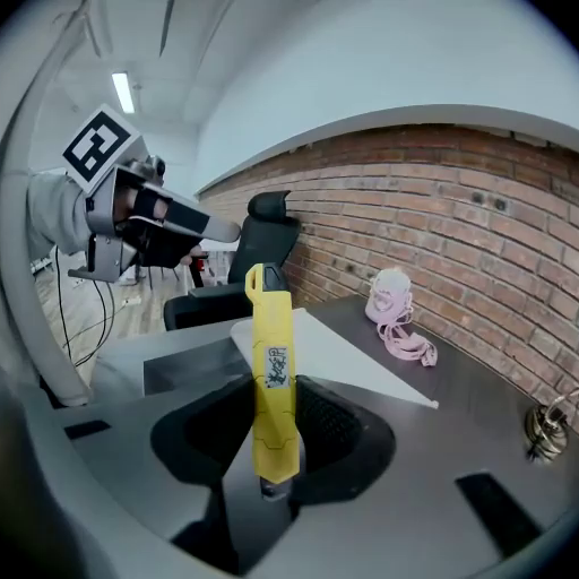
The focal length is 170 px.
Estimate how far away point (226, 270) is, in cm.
128.6
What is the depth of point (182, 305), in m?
0.835
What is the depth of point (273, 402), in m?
0.096
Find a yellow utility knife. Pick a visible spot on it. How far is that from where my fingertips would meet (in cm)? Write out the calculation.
Where the fingertips would meet: at (268, 370), depth ≈ 10.7 cm
Yellow utility knife: at (275, 447), depth ≈ 8.9 cm
Forward = object depth - fingertip depth = 8.9 - 10.7 = -1.8 cm
Right of the fingertips ≈ 0.5 cm
Down from the fingertips ≈ 5.1 cm
Total distance = √(forward² + right² + down²) = √((-1.8)² + 0.5² + 5.1²) = 5.4 cm
